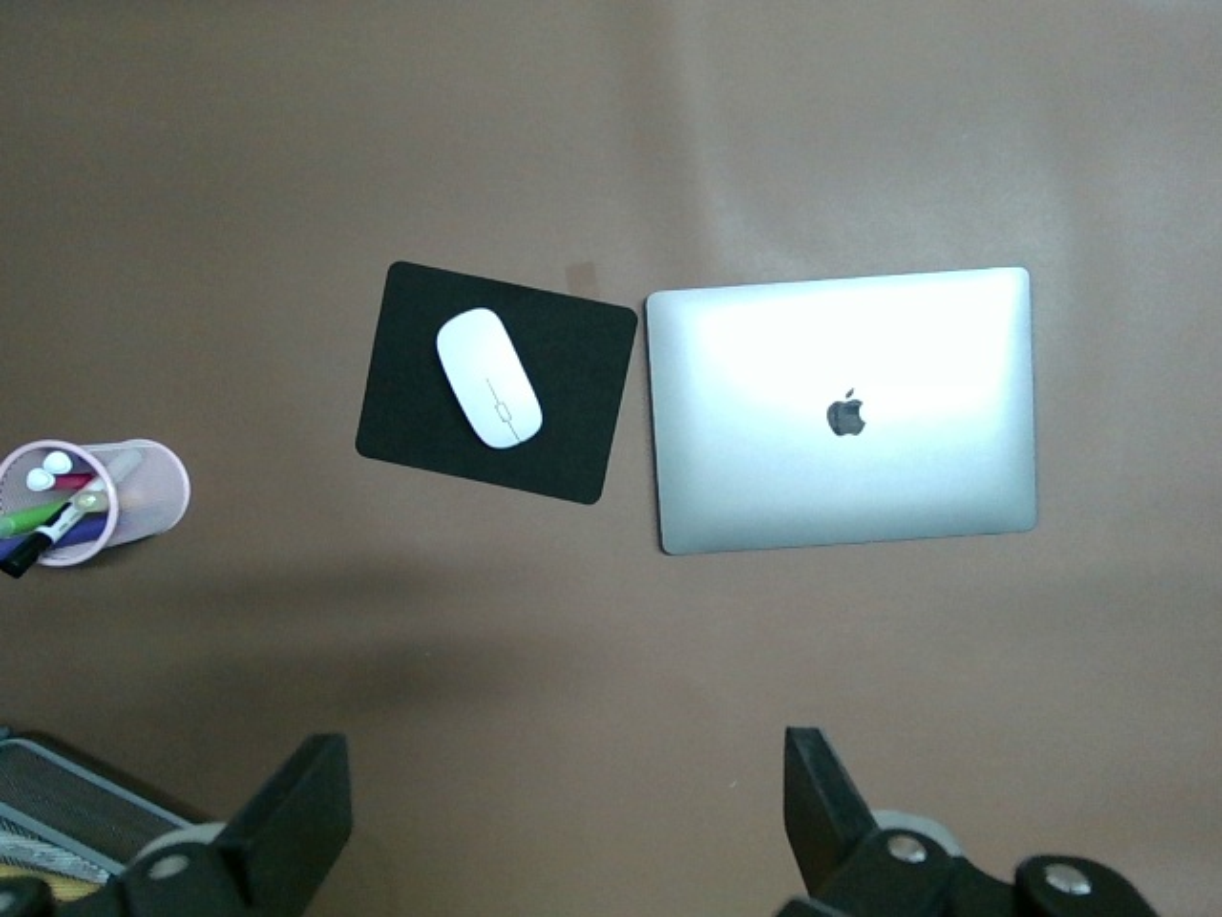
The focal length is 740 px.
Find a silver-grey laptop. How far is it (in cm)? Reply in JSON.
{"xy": [833, 411], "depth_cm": 59.0}
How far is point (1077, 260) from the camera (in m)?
0.583
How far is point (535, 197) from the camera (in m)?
0.592
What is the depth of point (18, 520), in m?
0.513
